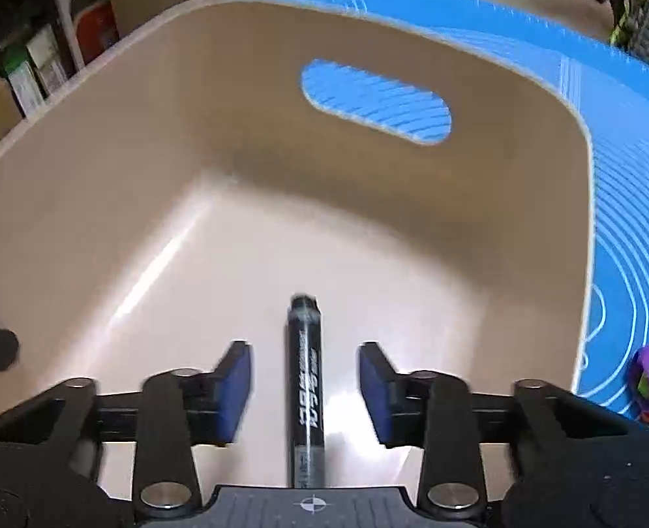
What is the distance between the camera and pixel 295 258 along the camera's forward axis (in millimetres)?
274

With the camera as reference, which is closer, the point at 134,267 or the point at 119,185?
the point at 119,185

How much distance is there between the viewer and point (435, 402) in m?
0.09

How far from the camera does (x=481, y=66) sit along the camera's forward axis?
19.8 centimetres

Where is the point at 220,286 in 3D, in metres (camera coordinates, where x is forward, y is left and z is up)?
(0.262, 0.057, -0.012)

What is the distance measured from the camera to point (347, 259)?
275mm

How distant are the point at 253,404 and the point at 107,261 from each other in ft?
0.35

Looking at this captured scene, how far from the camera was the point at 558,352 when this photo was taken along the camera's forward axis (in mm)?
133

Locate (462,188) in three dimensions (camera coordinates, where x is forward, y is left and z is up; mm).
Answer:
(249, -73, 39)

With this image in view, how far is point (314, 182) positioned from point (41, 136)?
162 millimetres

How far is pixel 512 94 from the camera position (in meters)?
0.20

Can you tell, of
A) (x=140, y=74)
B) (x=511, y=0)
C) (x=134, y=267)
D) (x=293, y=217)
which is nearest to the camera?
(x=140, y=74)

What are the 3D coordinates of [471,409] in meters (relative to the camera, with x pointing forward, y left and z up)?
(0.089, -0.029, -0.028)

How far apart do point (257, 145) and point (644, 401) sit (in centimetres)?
27.1

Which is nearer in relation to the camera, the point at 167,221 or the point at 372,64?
the point at 372,64

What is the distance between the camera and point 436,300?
10.31 inches

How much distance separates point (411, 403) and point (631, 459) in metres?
0.05

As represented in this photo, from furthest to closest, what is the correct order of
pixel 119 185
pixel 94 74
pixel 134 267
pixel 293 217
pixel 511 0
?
pixel 511 0
pixel 293 217
pixel 134 267
pixel 119 185
pixel 94 74

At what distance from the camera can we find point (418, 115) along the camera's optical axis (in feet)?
1.14

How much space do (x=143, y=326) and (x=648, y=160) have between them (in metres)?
0.40

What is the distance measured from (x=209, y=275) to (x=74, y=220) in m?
0.08

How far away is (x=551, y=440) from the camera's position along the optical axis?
0.07m

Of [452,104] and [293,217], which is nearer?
[452,104]
